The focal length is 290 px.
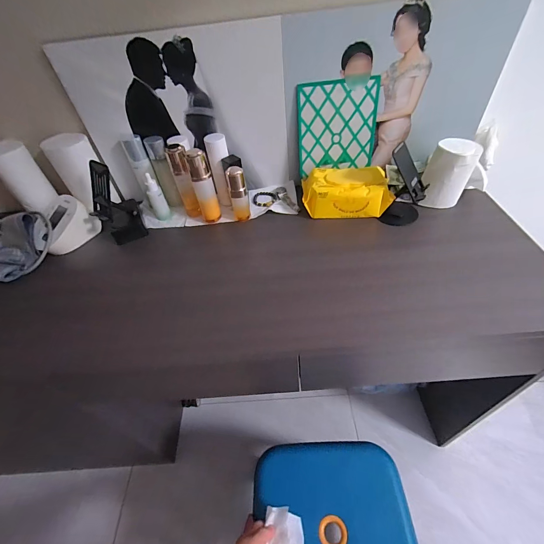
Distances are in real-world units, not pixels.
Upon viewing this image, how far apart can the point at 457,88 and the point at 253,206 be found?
0.513m

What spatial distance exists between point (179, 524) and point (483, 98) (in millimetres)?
1464

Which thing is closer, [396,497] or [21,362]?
[396,497]

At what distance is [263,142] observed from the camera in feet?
2.280

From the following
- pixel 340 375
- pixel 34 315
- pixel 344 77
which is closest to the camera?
pixel 340 375

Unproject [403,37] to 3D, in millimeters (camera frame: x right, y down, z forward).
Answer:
(247, -439, 547)

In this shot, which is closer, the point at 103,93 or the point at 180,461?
the point at 103,93

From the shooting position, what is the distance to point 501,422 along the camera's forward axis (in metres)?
1.010

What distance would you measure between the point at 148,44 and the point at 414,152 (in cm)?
62.6

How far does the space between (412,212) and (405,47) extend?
31.6 cm

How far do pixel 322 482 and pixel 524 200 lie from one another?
1.390 metres

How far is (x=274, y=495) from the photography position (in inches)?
21.92

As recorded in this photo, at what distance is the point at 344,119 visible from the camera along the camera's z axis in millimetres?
638

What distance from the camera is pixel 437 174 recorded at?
1.995ft

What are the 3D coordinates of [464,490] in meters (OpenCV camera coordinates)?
(0.612, 0.695, 0.930)

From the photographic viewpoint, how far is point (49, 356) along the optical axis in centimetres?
87.0

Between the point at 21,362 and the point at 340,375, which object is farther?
the point at 21,362

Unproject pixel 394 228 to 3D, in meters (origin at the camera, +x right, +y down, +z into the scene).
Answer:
(0.269, -0.095, 0.638)

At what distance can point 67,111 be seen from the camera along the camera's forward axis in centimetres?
70.9

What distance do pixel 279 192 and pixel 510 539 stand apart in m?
1.194

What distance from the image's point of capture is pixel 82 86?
0.585 metres

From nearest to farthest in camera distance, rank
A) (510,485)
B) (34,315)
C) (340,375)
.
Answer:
(340,375), (34,315), (510,485)

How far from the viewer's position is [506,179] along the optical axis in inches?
51.68
